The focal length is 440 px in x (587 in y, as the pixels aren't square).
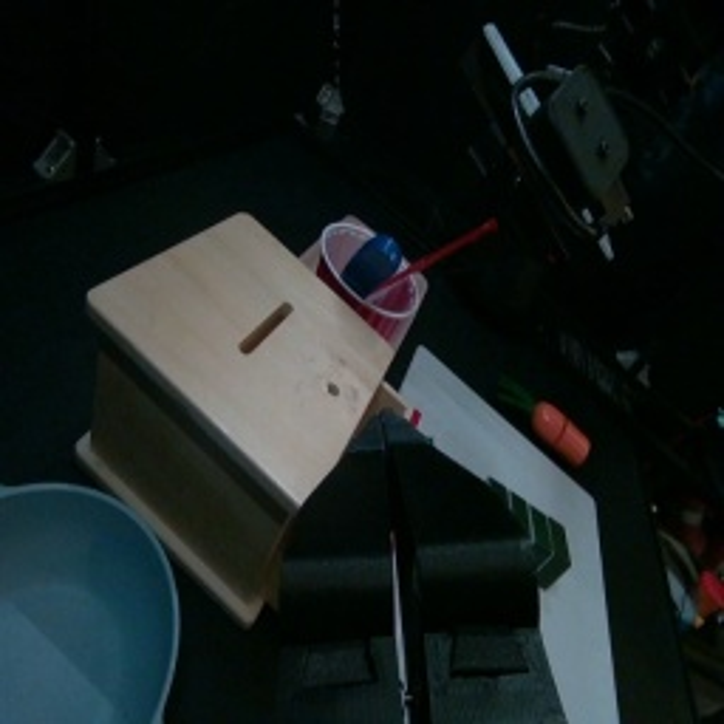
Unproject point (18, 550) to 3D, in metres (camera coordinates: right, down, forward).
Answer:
(-0.169, 0.069, 0.211)

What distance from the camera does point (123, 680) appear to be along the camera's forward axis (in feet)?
0.689

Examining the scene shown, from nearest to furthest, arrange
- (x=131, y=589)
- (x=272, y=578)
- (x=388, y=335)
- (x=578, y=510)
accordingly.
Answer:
(x=131, y=589) → (x=272, y=578) → (x=388, y=335) → (x=578, y=510)

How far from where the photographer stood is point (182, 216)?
0.484 meters

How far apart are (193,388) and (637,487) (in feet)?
2.074

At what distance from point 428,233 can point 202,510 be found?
642 millimetres

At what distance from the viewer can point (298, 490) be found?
20.7cm

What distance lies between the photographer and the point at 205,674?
0.781ft

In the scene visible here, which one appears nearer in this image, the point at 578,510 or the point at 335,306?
the point at 335,306

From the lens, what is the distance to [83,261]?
377mm

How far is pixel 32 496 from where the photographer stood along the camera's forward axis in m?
0.208

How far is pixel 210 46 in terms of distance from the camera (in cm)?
54.2

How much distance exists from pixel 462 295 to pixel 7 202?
574 millimetres

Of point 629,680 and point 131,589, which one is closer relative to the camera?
point 131,589

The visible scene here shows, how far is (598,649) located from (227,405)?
1.225 feet

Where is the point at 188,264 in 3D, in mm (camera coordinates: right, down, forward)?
(-107, -45, 264)

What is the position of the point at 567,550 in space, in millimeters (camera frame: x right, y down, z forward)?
(180, 125, 385)

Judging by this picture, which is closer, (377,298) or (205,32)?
(377,298)

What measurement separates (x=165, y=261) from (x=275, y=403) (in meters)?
0.096

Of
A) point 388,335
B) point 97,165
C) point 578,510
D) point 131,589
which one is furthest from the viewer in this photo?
point 578,510

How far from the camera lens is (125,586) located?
223mm

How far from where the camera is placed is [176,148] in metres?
0.532

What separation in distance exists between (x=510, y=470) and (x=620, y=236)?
56.3 cm
